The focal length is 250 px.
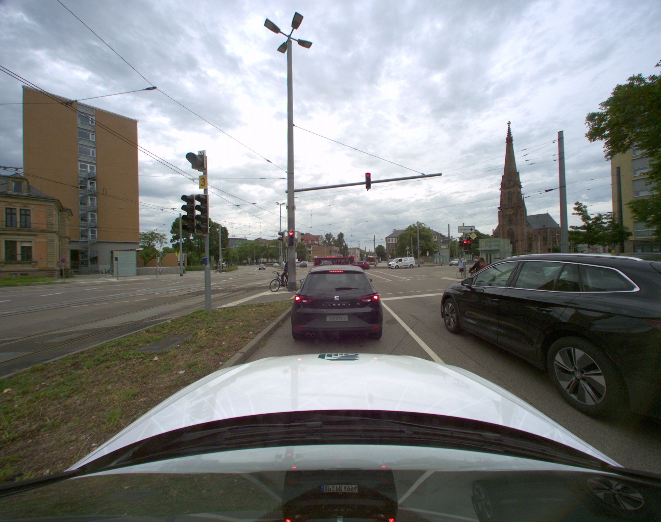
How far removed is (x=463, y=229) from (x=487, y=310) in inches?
707

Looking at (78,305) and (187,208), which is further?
(78,305)

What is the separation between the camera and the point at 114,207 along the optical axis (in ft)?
193

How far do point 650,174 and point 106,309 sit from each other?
132 ft

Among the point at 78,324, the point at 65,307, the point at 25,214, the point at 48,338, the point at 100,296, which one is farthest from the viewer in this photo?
the point at 25,214

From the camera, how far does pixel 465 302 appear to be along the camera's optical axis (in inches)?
181

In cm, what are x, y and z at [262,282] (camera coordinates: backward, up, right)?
(-2125, -192, -626)

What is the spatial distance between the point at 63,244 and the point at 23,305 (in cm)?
3981

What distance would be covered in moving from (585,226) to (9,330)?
32.0 meters

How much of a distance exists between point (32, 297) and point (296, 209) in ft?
51.4

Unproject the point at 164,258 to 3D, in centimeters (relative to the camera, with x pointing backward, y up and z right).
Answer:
(-6956, 30, -4814)

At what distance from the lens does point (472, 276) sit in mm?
4663

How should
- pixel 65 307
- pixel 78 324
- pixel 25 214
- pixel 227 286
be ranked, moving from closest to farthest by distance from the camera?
pixel 78 324, pixel 65 307, pixel 227 286, pixel 25 214

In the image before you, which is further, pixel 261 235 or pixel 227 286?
pixel 261 235

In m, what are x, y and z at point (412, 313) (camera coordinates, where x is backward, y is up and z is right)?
(-7.30, -1.56, 2.28)

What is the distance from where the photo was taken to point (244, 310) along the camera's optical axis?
739cm

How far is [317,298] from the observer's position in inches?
169

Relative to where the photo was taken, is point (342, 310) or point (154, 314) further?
point (154, 314)

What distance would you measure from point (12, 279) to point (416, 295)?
152 ft

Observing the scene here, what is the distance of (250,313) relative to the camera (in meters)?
6.85

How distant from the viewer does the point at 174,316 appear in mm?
7460

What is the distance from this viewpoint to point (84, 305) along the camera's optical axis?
427 inches

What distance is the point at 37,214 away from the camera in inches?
1291
